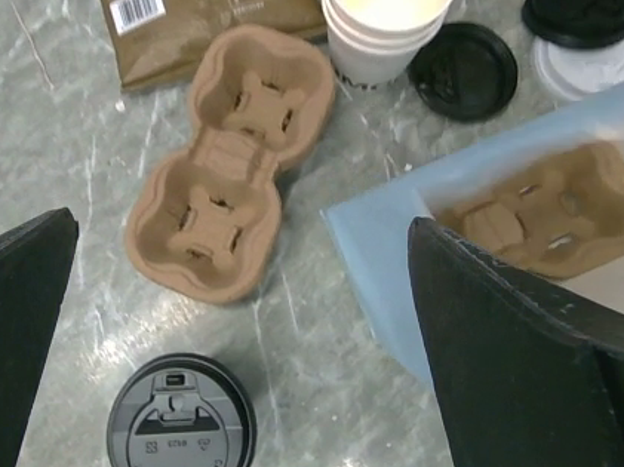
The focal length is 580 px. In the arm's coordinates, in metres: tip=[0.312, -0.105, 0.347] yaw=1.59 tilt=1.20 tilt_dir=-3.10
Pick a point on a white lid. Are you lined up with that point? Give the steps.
White lid: pixel (571, 73)
Spot straight below the gripper: (273, 309)
Offset right in the picture ≈ 0.250 m
Offset up in the picture ≈ 0.193 m
Picture right, in the arm's axes = (cos(yaw), sin(yaw)) = (cos(1.59), sin(1.59)) = (-0.019, 1.000)
Picture up, in the arm's axes = (-sin(yaw), cos(yaw)) = (-1.000, -0.019)
Move = offset right * picture right + offset up * picture up = 0.250 * (-0.019, 1.000) + 0.193 * (-1.000, -0.019) = (-0.198, 0.246) m
New position = tip + move = (0.312, -0.105) + (-0.198, 0.246) = (0.114, 0.141) m
Length of the move = sqrt((-0.198)^2 + 0.246^2) = 0.316 m
Lined up (within 0.02 m)? 0.316 >= 0.02, so no
